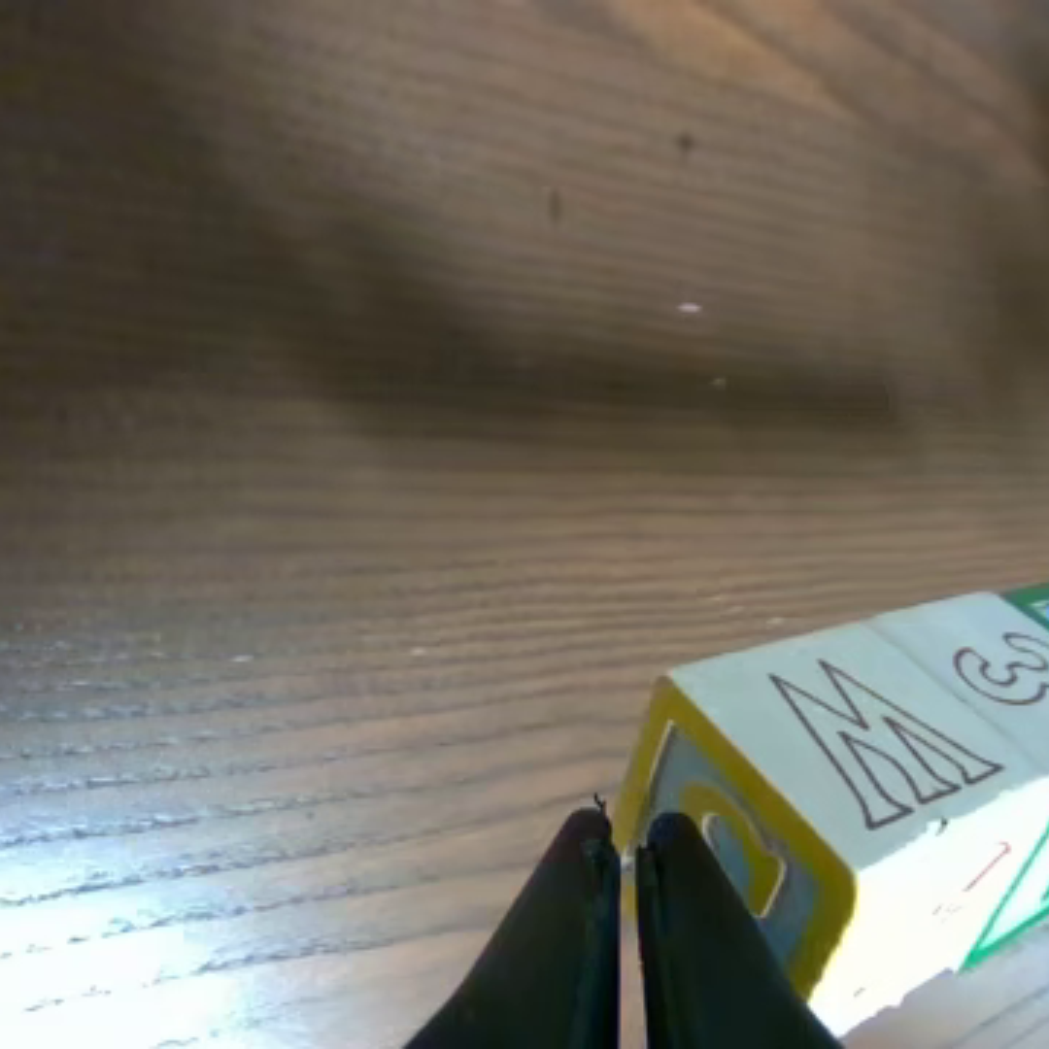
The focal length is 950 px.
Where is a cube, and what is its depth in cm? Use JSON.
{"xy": [863, 799], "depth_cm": 9.3}
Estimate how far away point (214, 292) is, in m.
0.148
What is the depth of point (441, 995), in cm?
17.8
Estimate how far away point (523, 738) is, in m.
0.187
